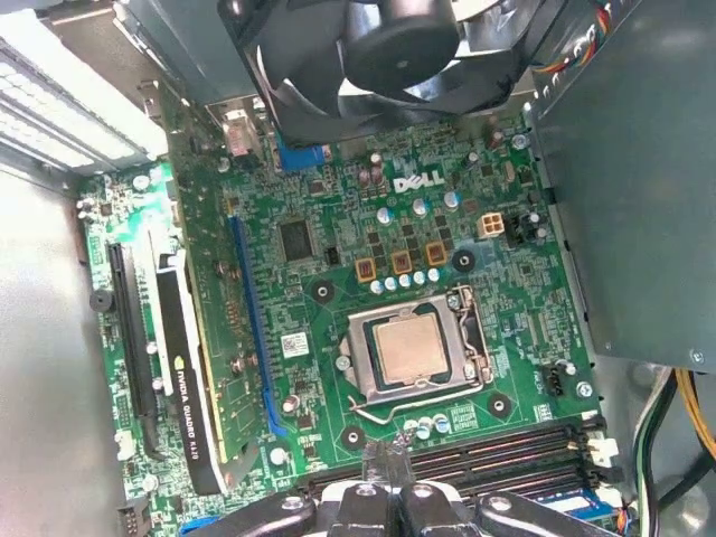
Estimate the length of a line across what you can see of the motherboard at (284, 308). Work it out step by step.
True size ≈ 24.5 cm
Edges: (99, 316), (570, 297)
Size in the image = √((570 - 99)² + (316 - 297)²) = 471 px
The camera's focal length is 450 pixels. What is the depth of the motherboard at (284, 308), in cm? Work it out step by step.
Distance = focal length · true size / size in the image = 450 · 24.5 / 471 = 23.4 cm
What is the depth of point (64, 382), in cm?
21.5
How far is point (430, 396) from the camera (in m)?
0.223
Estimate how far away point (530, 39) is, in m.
0.147
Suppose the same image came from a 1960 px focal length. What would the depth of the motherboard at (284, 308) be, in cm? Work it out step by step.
Distance = focal length · true size / size in the image = 1960 · 24.5 / 471 = 102.0 cm
